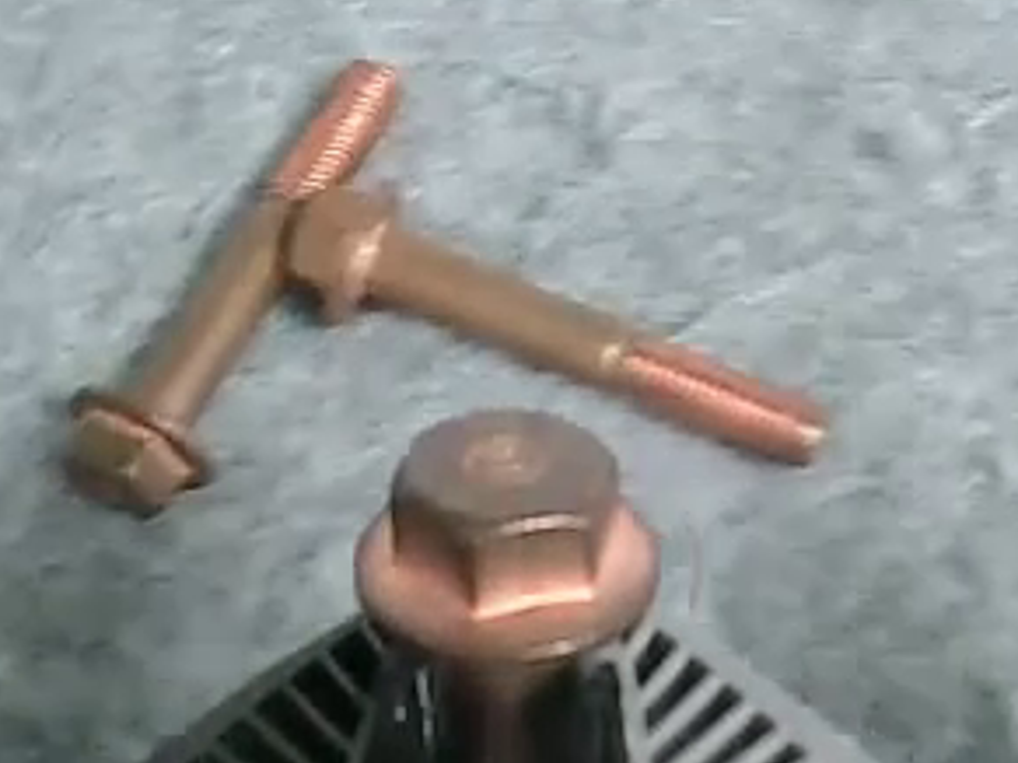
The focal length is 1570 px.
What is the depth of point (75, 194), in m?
0.230
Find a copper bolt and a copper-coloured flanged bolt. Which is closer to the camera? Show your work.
Copper bolt: pixel (355, 257), depth: about 21.2 cm
Copper-coloured flanged bolt: pixel (509, 558), depth: about 11.5 cm
Comparison: 11.5 < 21.2
Closer: copper-coloured flanged bolt
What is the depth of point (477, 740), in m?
0.122
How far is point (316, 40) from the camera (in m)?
0.244
